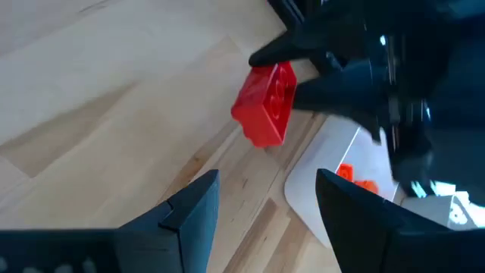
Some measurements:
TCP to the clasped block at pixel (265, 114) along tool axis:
5.1 cm
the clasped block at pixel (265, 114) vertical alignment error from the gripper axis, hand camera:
Up 1.5 cm
